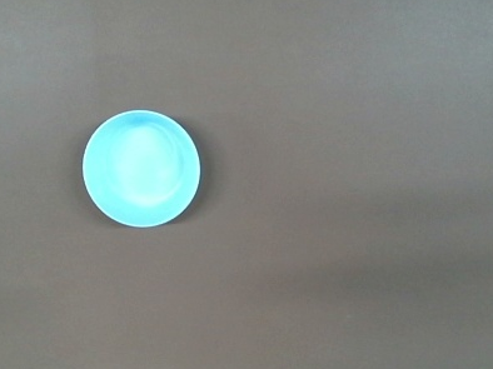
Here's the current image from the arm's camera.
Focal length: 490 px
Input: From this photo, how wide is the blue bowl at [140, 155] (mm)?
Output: 122 mm
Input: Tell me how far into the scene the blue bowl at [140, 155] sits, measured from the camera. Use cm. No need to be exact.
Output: 53 cm
